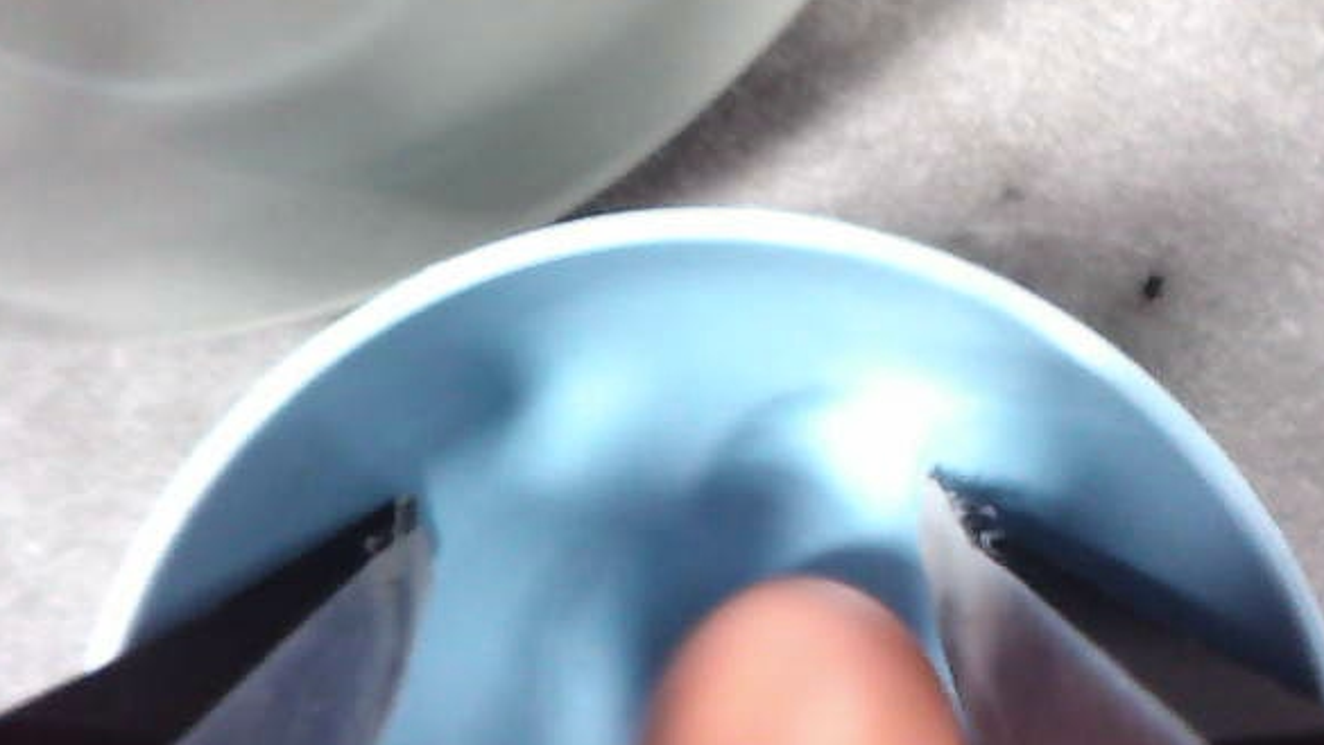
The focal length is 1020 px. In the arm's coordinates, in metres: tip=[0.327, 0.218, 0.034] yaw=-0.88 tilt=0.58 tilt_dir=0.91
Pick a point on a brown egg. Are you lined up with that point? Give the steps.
Brown egg: pixel (811, 716)
Spot straight below the gripper: (686, 524)
Gap right in the image ≈ 0.017 m
Gap up in the image ≈ -0.020 m
Image right, in the arm's axes = (cos(yaw), sin(yaw)) = (cos(-0.88), sin(-0.88)) = (0.637, -0.771)
Image up, in the arm's axes = (-sin(yaw), cos(yaw)) = (0.771, 0.637)
Move = gap right * image right + gap up * image up = 0.017 * (0.637, -0.771) + (-0.020) * (0.771, 0.637) = (-0.005, -0.026) m
New position = tip + move = (0.327, 0.218) + (-0.005, -0.026) = (0.322, 0.192) m
Length of the move = sqrt((-0.005)^2 + (-0.026)^2) = 0.026 m
Lined up (within 0.02 m)? 0.026 >= 0.02, so no
